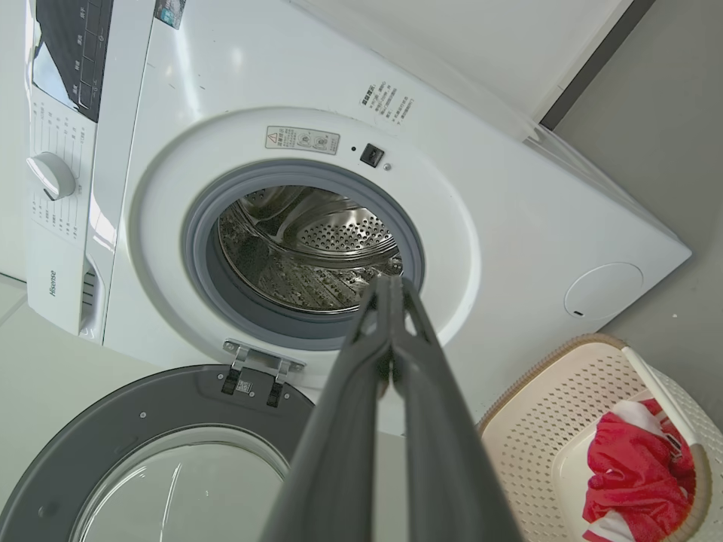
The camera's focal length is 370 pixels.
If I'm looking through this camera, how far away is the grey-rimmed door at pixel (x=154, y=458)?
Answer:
About 521 mm.
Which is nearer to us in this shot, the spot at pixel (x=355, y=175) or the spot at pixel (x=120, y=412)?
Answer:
The spot at pixel (x=355, y=175).
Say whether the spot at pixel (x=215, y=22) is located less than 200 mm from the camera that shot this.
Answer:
No.
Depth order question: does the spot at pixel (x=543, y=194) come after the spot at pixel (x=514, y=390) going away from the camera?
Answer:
No.
